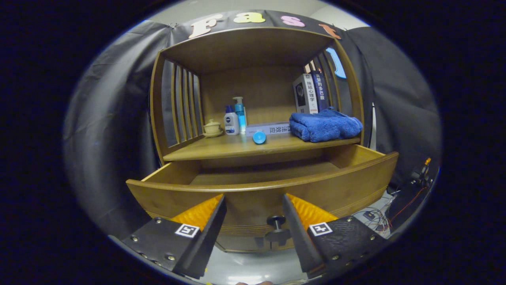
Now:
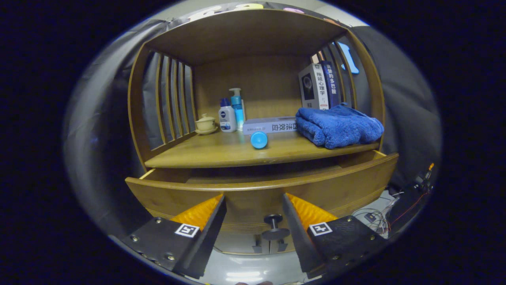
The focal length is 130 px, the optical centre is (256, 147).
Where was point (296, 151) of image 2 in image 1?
[288, 144]
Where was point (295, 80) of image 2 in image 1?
[290, 88]
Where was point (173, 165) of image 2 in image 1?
[190, 157]
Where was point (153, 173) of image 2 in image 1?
[170, 165]
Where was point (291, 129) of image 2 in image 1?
[286, 131]
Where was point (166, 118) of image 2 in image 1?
[179, 121]
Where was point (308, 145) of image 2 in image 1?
[298, 141]
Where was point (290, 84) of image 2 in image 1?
[285, 92]
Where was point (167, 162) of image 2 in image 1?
[181, 157]
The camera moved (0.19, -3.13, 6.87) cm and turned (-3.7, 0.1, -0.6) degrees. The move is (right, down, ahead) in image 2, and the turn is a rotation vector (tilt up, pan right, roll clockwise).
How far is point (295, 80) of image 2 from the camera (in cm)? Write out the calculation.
Match in image 1: (290, 88)
Lens distortion: too large to triangulate
Depth by eye ≈ 45.4 cm
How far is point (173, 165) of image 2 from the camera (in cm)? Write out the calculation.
Match in image 1: (190, 157)
Lens distortion: too large to triangulate
Depth by eye ≈ 20.8 cm
